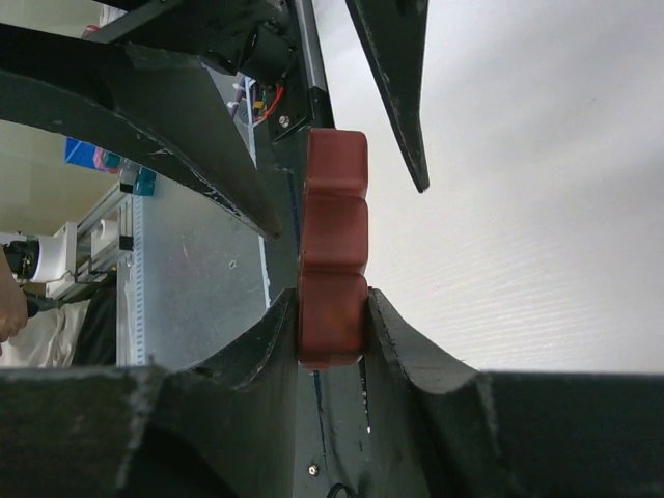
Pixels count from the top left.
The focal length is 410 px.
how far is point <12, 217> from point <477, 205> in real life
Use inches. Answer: 89.0
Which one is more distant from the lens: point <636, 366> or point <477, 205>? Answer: point <477, 205>
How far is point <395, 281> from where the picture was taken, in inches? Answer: 15.0
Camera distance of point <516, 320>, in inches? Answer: 12.0
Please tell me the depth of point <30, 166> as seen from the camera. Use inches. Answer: 68.7
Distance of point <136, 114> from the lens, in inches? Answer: 4.4
